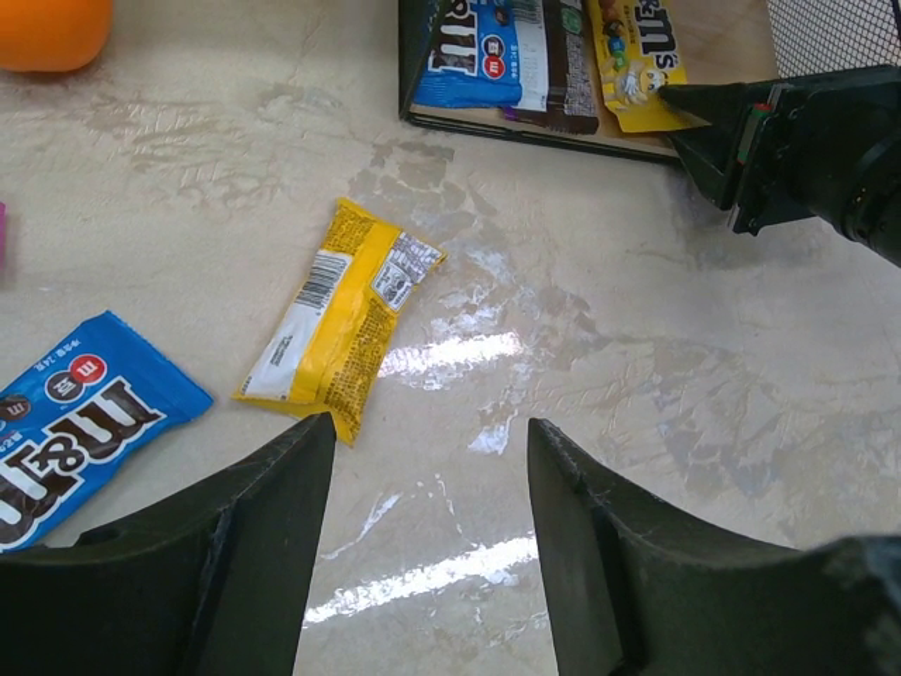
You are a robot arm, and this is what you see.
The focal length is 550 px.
If the wrist camera rolled 180 degrees about its lens axis, on which side of the yellow packet at (x=317, y=366) would the blue packet at (x=102, y=395) appear, left or right?
(1) left
(2) right
2
Turned a quarter turn counterclockwise, would the blue packet at (x=102, y=395) sit above the yellow packet at (x=317, y=366) in the picture?
(1) no
(2) yes
1
